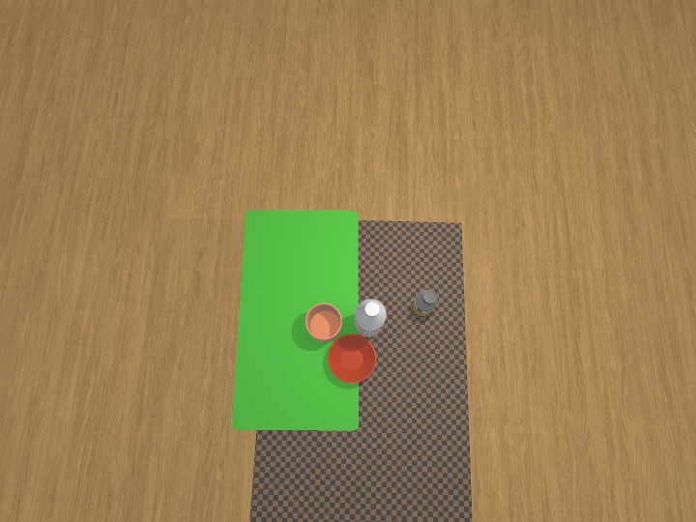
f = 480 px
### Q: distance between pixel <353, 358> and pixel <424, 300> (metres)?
0.246 metres

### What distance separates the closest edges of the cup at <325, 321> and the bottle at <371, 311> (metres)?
0.030 metres

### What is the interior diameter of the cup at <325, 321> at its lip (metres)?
0.081 metres

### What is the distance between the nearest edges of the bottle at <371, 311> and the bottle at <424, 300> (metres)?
0.080 metres

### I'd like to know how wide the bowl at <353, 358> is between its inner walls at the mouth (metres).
0.110 metres

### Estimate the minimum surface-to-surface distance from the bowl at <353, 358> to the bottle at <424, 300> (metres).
0.134 metres

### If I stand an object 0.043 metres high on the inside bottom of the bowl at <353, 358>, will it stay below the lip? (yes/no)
no

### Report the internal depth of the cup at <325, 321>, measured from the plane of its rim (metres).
0.076 metres

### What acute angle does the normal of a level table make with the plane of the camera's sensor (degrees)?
74 deg

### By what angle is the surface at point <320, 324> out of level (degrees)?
0 deg

